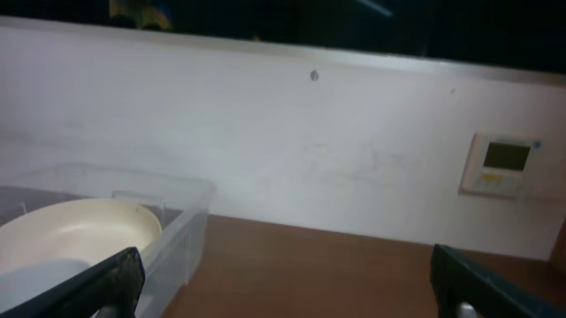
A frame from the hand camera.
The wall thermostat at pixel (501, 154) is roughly 11.9cm across.
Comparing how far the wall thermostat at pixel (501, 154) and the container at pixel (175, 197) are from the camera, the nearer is the container.
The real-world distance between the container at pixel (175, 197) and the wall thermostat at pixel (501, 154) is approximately 62.3cm.
